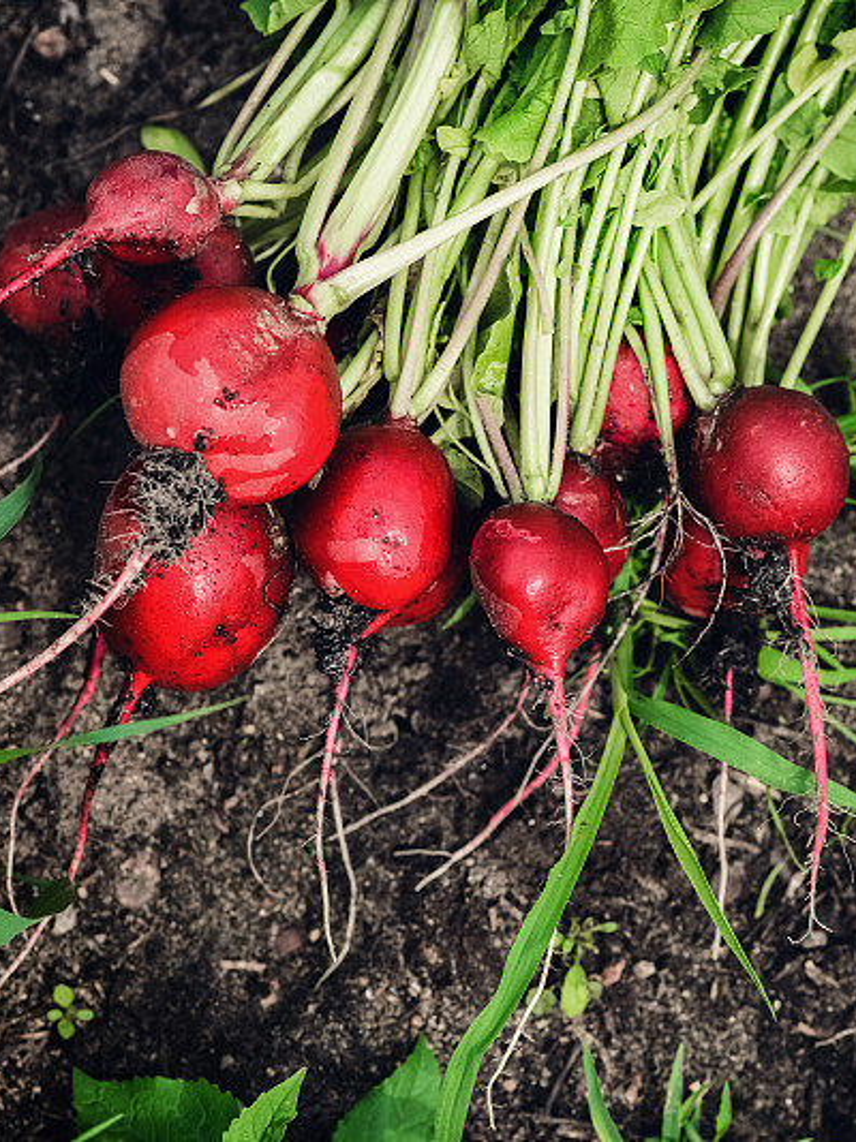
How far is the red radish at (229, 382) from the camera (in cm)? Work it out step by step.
Opposite edges: (119, 389), (341, 389)
Real size ≈ 3.9 cm
Apparent size = 341 - 119 = 222 px
Focal length ≈ 3330 px
Distance from the camera = focal length * real size / apparent size = 3330 * 3.9 / 222 = 58.5 cm
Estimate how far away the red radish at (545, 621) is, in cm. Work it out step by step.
Opposite edges: (471, 547), (574, 815)
Real size ≈ 5.2 cm
Apparent size = sqrt((574 - 471)^2 + (815 - 547)^2) = 287 px
Distance from the camera = focal length * real size / apparent size = 3330 * 5.2 / 287 = 60.3 cm
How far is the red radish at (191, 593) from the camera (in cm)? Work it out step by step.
Opposite edges: (133, 464), (135, 687)
Real size ≈ 4.0 cm
Apparent size = sqrt((135 - 133)^2 + (687 - 464)^2) = 223 px
Distance from the camera = focal length * real size / apparent size = 3330 * 4.0 / 223 = 59.7 cm
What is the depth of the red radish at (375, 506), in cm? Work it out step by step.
Opposite edges: (382, 423), (381, 615)
Real size ≈ 3.4 cm
Apparent size = sqrt((382 - 381)^2 + (615 - 423)^2) = 192 px
Distance from the camera = focal length * real size / apparent size = 3330 * 3.4 / 192 = 59.0 cm
